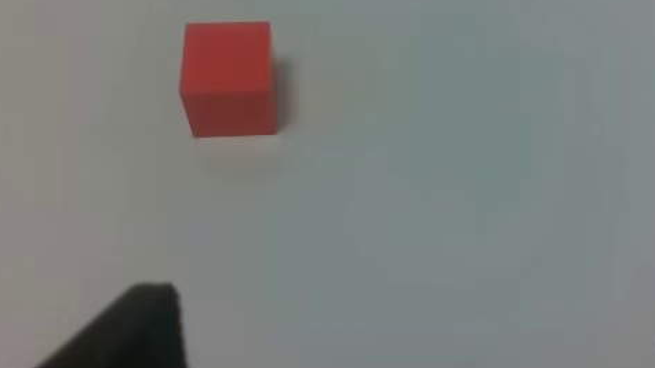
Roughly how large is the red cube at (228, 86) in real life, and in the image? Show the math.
True span ~ 5.5 cm
Endpoints: (228, 22), (228, 137)
Span in the image = 137 - 22 = 115 px
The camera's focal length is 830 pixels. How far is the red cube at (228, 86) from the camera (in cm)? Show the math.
Depth = focal length * true span / span in the image = 830 * 5.5 / 115 = 39.7 cm
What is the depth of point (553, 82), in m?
0.427
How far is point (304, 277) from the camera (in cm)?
36.3
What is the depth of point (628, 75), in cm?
42.9
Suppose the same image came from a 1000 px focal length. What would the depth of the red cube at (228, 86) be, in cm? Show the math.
Depth = focal length * true span / span in the image = 1000 * 5.5 / 115 = 47.8 cm
